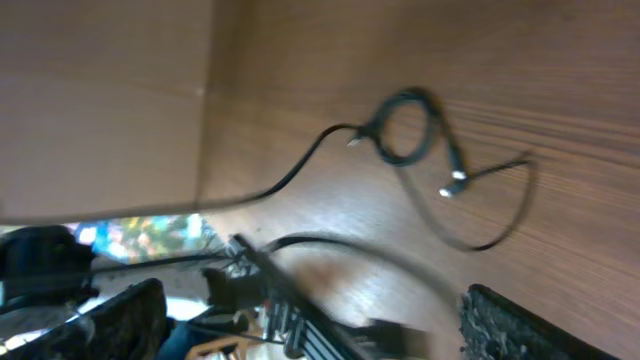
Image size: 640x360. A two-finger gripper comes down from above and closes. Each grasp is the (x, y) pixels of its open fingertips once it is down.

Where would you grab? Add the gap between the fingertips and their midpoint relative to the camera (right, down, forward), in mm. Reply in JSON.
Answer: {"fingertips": [[356, 125], [368, 143]], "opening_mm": 36, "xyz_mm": [62, -62, 442]}

